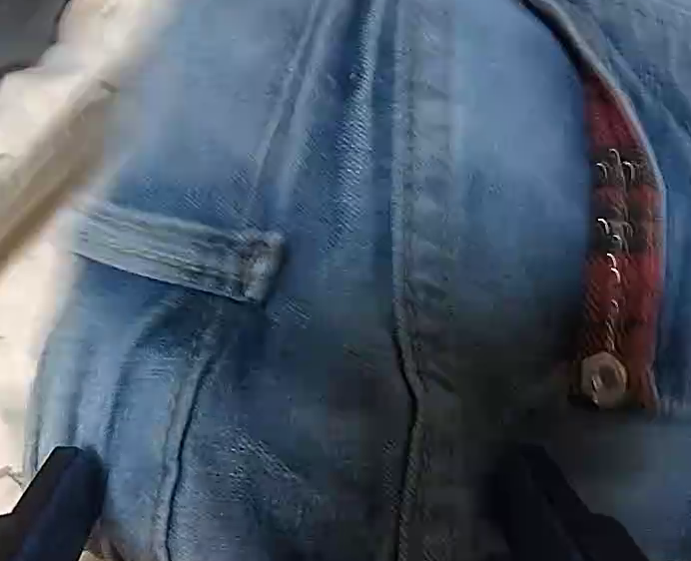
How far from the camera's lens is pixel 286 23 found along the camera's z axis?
12.3 centimetres

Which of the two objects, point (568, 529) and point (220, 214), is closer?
point (568, 529)

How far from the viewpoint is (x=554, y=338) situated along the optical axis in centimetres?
11.4

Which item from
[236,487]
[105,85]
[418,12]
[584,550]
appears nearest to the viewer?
[584,550]

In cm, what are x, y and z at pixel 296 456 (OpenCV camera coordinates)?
(-0.8, 3.0, 10.2)

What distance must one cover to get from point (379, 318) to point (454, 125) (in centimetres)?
4.1

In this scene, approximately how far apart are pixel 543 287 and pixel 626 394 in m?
0.03

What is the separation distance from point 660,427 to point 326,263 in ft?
0.25

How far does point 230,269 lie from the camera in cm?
10.8

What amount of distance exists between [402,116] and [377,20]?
0.02 metres

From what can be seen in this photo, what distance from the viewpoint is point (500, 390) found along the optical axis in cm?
11.0

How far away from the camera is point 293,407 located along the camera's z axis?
0.10 m

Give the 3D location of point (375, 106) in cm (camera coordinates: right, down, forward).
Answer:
(0.6, -3.4, 11.8)

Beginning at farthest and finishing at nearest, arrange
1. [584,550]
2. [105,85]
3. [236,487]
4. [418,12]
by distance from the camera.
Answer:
[105,85] > [418,12] > [236,487] > [584,550]

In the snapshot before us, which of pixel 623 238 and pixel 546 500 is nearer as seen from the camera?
pixel 546 500

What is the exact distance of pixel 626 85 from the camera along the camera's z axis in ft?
0.42

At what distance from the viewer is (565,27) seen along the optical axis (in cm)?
12.9

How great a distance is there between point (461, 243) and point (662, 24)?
9.0cm

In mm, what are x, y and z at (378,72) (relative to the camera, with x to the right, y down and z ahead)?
(7, -42, 120)

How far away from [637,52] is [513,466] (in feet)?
0.34

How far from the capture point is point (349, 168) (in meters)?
0.12

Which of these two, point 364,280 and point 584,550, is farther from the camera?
point 364,280

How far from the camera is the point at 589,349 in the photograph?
4.50 inches
